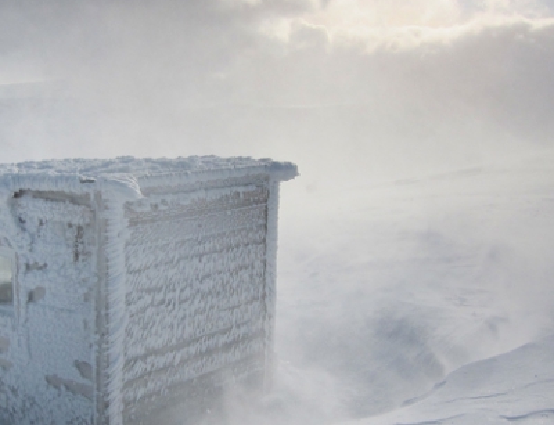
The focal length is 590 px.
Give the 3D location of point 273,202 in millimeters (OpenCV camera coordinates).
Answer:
(-48, -131, 7957)

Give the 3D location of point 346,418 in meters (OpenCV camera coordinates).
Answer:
(0.93, 2.74, 7.98)

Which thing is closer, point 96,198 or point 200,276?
point 96,198

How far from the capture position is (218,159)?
26.2 feet

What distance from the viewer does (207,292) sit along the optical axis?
7.15 meters

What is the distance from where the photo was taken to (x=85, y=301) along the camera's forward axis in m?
6.06

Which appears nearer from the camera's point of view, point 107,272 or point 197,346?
point 107,272

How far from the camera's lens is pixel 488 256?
40.8 ft

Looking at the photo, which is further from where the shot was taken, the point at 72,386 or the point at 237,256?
the point at 237,256

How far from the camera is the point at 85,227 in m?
5.92

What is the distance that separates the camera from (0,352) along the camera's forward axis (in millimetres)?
6876

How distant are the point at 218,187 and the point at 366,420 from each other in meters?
3.33

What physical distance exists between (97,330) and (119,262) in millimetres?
728

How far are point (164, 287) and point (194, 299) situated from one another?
526 mm

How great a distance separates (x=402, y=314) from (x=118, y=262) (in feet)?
19.7

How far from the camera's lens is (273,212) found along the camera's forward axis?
26.0 ft

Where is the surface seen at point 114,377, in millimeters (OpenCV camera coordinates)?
(-1675, 1694, 6121)

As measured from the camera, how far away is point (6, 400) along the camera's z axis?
6900mm

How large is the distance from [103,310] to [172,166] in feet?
6.65

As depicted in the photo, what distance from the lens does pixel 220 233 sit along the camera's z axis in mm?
7230

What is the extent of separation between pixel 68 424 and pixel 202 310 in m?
1.89
